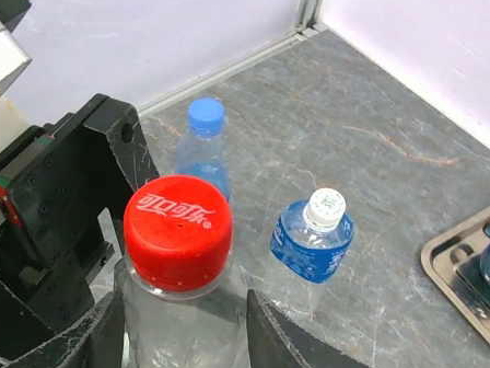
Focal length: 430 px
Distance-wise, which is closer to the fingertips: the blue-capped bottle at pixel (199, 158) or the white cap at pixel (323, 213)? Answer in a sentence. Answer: That's the white cap.
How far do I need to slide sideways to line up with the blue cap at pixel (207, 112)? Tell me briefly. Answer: Maybe 1.8 centimeters to the right.
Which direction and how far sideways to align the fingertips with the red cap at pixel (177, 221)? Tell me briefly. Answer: From here, 0.2 centimeters to the left.
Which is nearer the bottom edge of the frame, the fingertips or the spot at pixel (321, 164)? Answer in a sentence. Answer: The fingertips are nearer the bottom of the frame than the spot at pixel (321, 164).
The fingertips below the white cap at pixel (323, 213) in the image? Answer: Yes.
